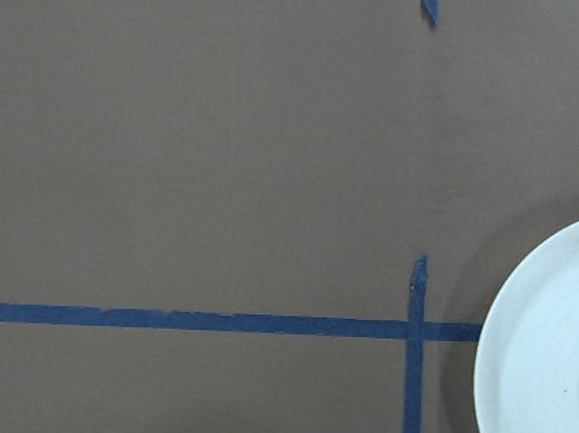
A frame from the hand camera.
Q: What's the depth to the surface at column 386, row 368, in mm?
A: 345mm
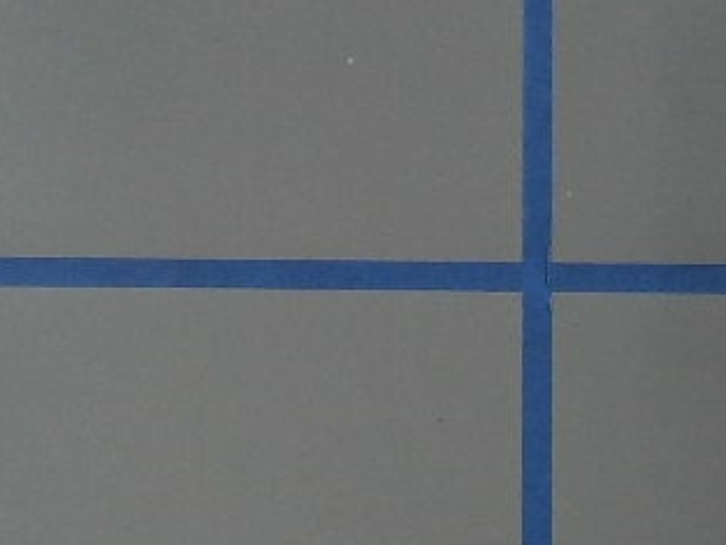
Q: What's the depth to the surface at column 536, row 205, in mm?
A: 366mm
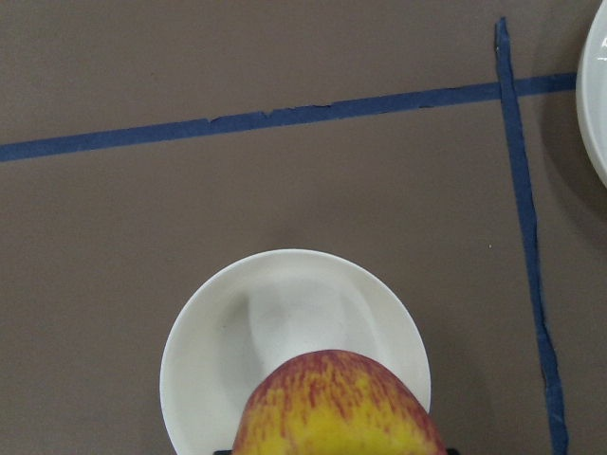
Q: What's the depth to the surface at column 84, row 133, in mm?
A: 251mm
